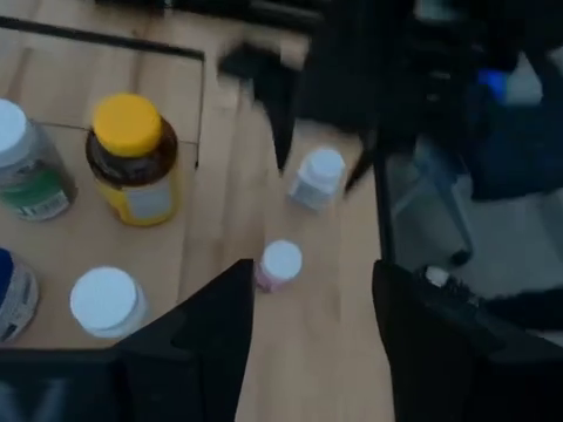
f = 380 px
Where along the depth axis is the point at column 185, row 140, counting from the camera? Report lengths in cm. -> 48.4 cm.
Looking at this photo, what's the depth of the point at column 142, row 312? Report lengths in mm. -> 297 mm.
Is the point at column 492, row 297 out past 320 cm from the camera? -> No.
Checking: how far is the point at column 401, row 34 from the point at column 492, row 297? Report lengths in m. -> 1.385 m.
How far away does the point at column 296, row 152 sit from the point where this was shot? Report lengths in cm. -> 51.4 cm.
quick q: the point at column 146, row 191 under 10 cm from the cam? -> No.
